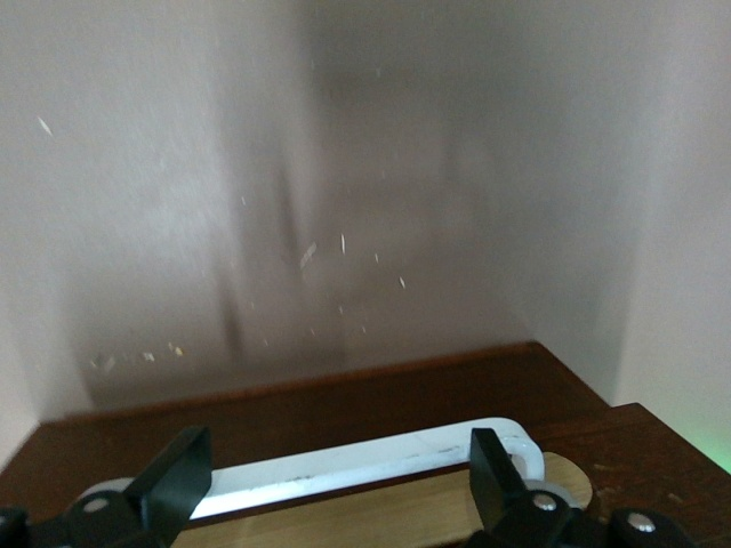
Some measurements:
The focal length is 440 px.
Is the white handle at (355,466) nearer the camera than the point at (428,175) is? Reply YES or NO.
YES
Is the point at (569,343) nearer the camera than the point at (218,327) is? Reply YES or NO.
NO
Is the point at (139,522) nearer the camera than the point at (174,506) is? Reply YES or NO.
YES
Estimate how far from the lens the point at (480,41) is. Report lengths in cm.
Roughly 25.2 cm
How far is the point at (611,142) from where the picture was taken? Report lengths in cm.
Roughly 28.8 cm
